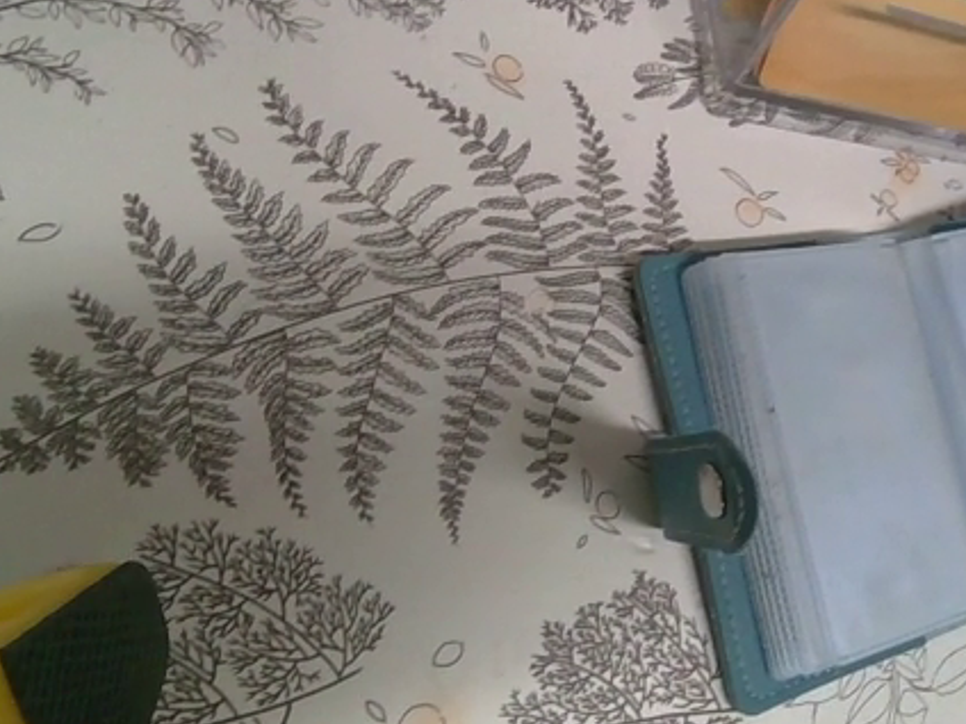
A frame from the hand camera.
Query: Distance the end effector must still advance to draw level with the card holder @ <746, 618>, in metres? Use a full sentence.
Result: Moving straight along its axis, the tool tip reaches the level of the card holder @ <746, 618> after 0.073 metres.
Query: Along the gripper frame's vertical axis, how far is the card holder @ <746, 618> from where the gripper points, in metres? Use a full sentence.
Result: The up/down move of the end effector in its own frame that lines it up with the card holder @ <746, 618> is 0.080 metres down.
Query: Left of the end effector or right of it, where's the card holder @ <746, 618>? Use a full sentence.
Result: In the photo, the card holder @ <746, 618> is found to the right of the gripper.
